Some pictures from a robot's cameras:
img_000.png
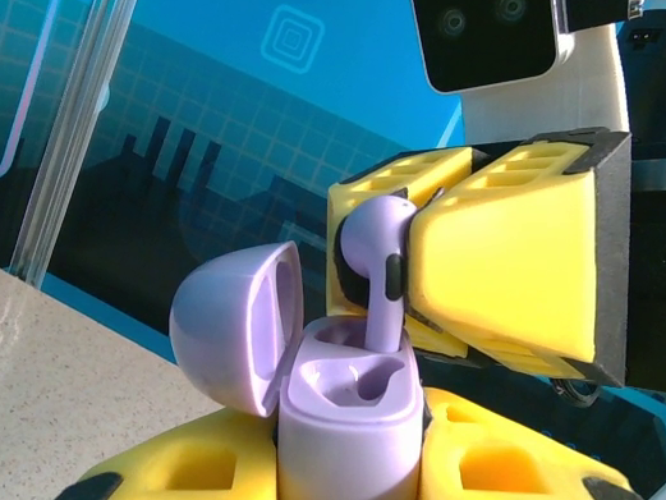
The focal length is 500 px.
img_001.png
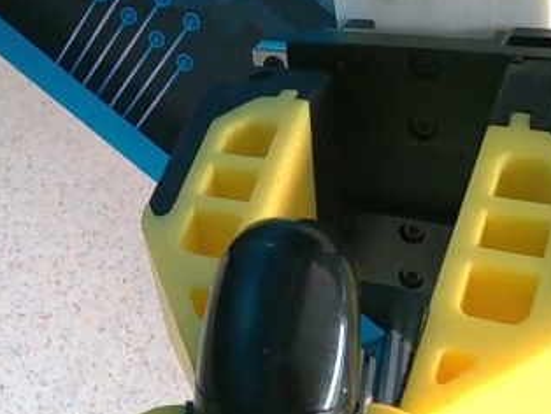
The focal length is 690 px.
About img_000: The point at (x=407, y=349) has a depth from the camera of 0.082 m.
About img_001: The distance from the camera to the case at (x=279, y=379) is 0.078 m.
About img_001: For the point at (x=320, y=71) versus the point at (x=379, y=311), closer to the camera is the point at (x=320, y=71).
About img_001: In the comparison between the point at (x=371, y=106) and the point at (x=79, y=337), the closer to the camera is the point at (x=371, y=106).
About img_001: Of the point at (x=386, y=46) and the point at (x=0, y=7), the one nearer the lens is the point at (x=386, y=46).
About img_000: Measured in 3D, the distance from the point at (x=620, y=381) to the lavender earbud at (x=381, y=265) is 0.067 m.
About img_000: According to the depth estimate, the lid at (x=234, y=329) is 0.066 m from the camera.
